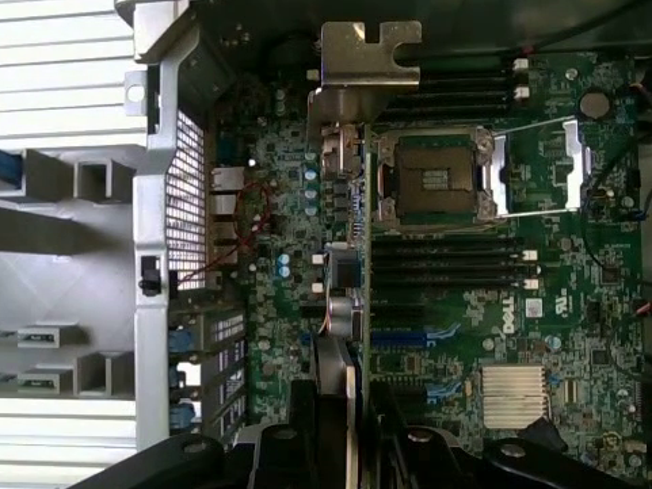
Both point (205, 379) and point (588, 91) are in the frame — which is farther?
point (588, 91)

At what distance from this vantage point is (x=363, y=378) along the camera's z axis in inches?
5.65

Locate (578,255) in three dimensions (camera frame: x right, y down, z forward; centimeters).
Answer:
(17.9, 0.8, 38.6)

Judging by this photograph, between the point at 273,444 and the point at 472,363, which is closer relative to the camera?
the point at 273,444

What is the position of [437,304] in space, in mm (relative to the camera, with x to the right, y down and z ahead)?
(80, 44, 392)

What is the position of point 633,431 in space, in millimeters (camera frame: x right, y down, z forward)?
(215, 131, 378)

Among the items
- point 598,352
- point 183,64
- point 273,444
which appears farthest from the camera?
point 598,352

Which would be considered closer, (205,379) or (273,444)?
(273,444)

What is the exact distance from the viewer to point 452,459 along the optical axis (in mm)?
101

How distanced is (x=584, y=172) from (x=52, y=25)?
0.432 m

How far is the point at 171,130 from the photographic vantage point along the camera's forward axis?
0.899 ft

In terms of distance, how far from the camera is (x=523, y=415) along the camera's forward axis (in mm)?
376

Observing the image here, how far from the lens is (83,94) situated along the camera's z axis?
44.5cm

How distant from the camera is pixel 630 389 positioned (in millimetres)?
379

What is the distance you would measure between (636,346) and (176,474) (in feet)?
1.245

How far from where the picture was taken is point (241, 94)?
0.412 m

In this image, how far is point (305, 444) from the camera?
107mm

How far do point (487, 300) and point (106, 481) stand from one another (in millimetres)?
338

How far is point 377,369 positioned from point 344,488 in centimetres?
26.0

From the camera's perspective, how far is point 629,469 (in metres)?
0.375

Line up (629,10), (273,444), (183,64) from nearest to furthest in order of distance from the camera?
1. (273,444)
2. (183,64)
3. (629,10)

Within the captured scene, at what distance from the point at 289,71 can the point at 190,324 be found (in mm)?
216

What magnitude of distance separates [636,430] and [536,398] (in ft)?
0.241
